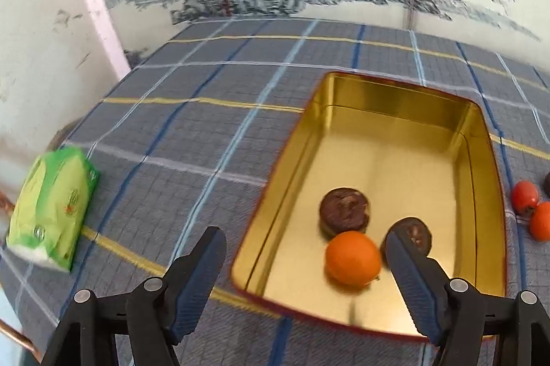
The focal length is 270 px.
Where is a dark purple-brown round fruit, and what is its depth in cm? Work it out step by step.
Position in the image: (343, 211)
Edge pixels: (319, 214), (369, 207)
Span in the image = √((369 - 319)² + (214 - 207)²) = 50 px
Physical span ≈ 3.9 cm
Distance from the camera = focal length · physical span / span in the image = 270 · 3.9 / 50 = 21.1 cm
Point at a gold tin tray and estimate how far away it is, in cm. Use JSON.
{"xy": [413, 147], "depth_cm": 26.5}
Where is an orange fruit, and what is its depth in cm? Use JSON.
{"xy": [352, 258], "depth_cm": 16.2}
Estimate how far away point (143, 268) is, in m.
0.186
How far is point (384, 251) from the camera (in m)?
0.194
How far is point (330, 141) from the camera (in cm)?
27.5
